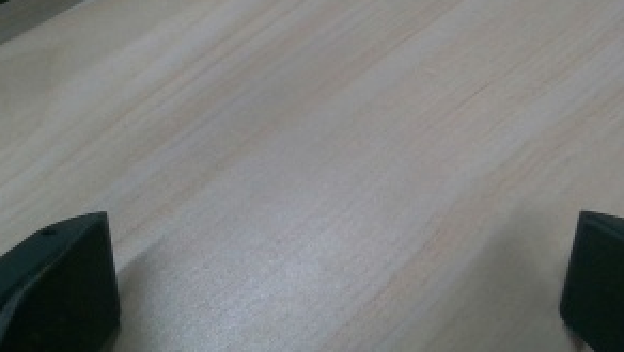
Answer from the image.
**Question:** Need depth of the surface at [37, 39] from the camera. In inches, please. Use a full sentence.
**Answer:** From the lens, the surface at [37, 39] is about 6.8in away.

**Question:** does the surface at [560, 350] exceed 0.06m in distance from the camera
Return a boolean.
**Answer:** True

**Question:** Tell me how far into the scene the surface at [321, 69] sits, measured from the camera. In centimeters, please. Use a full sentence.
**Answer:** From the viewpoint of this photo, the surface at [321, 69] is 16.7cm away.

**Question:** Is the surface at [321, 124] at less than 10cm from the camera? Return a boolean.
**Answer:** False

